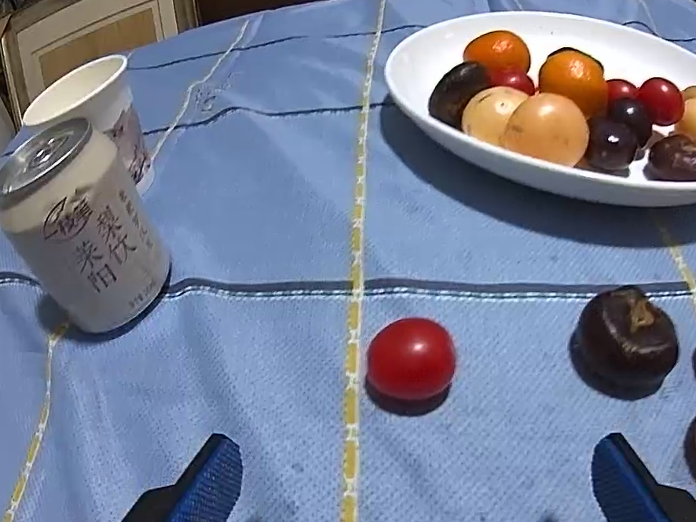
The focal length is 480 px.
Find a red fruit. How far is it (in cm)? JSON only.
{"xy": [664, 101], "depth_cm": 23.8}
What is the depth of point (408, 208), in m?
0.24
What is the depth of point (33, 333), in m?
0.20
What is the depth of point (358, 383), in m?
0.18
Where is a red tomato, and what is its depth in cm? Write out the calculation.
Pixel: (412, 359)
Endpoints: (367, 359), (456, 359)
Apparent size = 456 - 367 = 89 px
Actual size ≈ 3.1 cm
Distance from the camera = focal length * actual size / apparent size = 480 * 3.1 / 89 = 16.7 cm
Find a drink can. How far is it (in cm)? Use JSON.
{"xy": [71, 211], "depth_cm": 15.2}
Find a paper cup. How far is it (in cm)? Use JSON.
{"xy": [75, 90], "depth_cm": 22.0}
